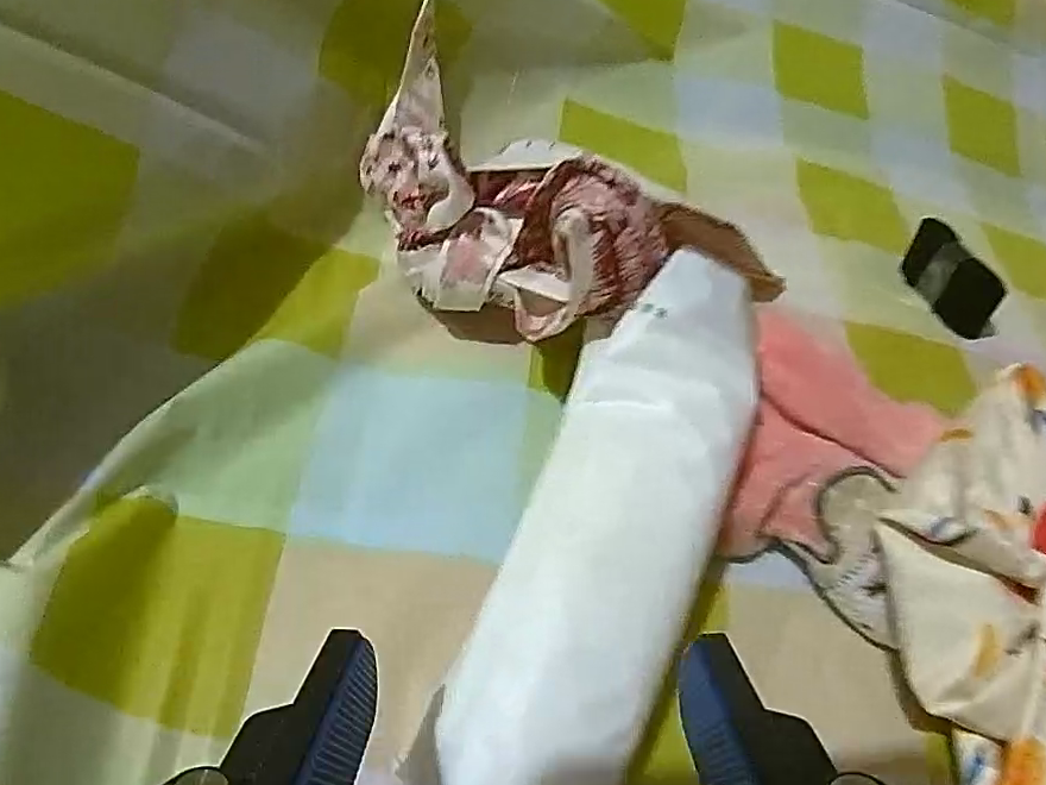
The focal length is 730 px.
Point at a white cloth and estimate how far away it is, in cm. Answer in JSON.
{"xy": [539, 714], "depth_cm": 13.2}
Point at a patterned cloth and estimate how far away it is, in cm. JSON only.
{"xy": [83, 413], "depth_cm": 16.9}
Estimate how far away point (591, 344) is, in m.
0.177
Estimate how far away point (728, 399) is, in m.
0.160
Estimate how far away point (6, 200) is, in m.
0.127
